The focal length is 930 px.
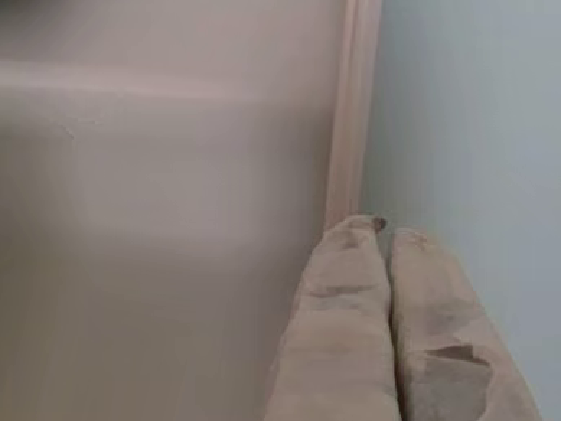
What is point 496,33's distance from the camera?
0.513 meters

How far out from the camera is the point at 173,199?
1.205m

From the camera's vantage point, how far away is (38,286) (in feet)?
3.690

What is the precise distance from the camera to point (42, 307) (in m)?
1.090

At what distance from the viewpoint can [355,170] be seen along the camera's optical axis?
555 mm

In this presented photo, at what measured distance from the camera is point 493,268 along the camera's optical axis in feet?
1.916

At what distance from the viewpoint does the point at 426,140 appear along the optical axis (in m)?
0.547

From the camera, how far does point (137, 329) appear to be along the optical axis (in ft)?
3.522

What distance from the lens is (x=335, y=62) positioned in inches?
20.36

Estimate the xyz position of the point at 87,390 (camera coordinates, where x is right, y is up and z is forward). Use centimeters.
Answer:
(-20.9, -19.4, 98.3)
